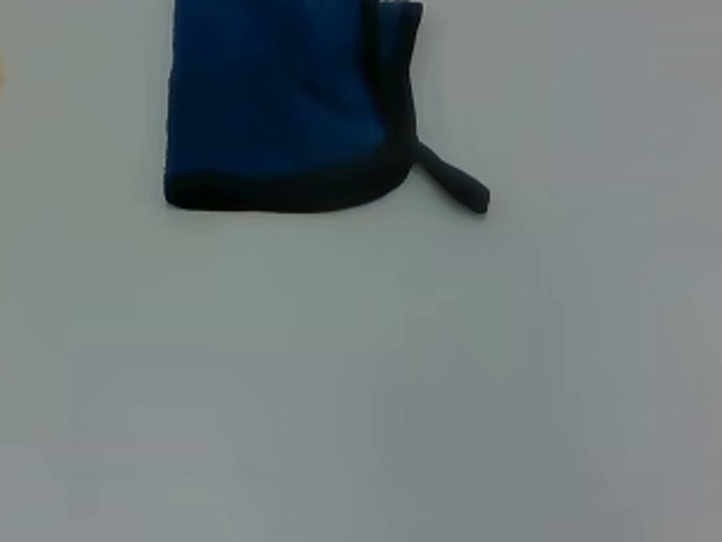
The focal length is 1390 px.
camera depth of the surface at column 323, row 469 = 511 mm.
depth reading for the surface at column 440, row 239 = 569 mm.
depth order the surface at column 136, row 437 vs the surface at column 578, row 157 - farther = The surface at column 578, row 157.
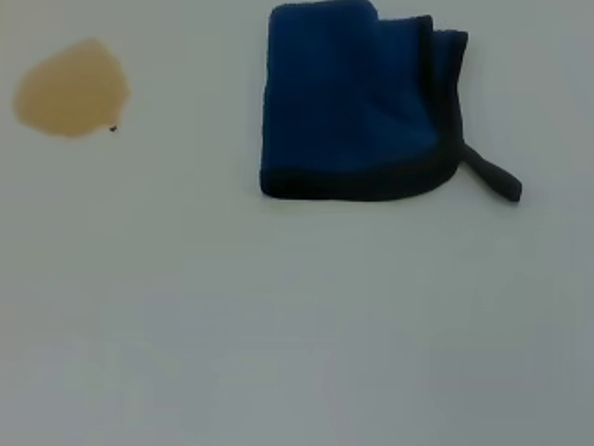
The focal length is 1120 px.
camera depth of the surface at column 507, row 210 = 566 mm.
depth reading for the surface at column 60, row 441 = 501 mm.
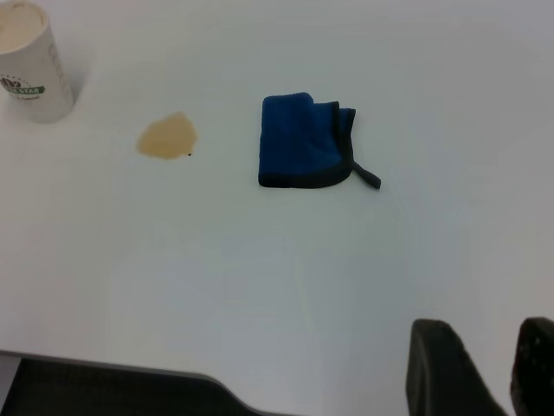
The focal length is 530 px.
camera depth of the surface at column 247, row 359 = 472 mm.
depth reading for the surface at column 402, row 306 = 496 mm.
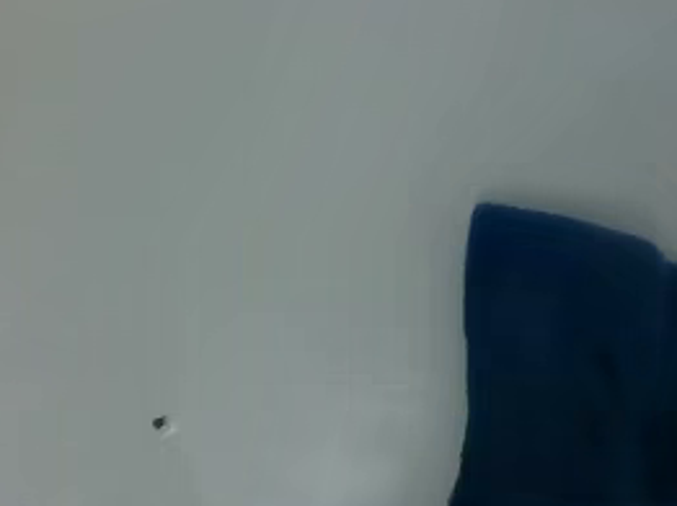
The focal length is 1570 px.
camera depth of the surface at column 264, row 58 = 484 mm.
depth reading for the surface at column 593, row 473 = 465 mm.
